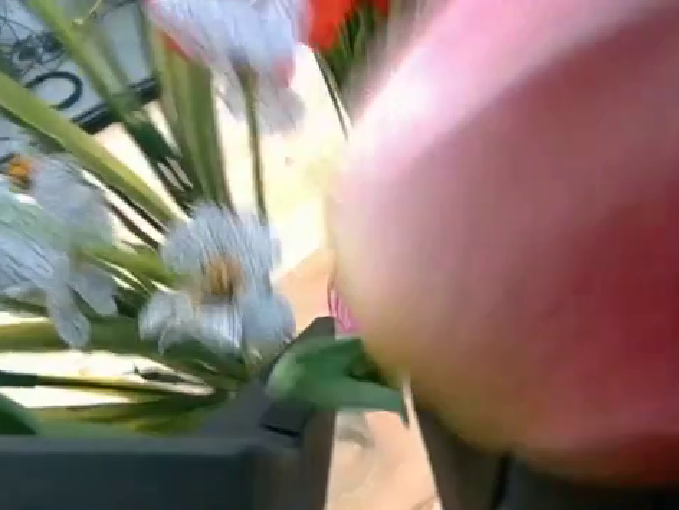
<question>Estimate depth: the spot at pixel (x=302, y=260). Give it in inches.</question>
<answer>16.2 in</answer>
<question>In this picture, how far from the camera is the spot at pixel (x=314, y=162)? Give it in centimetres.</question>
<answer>48.6 cm</answer>
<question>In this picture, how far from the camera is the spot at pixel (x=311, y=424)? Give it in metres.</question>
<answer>0.064 m</answer>
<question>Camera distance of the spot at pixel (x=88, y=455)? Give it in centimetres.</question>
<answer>3.4 cm</answer>
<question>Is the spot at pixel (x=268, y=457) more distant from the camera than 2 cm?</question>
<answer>yes</answer>
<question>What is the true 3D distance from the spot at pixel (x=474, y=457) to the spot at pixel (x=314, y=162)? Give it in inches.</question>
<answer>17.3 in</answer>
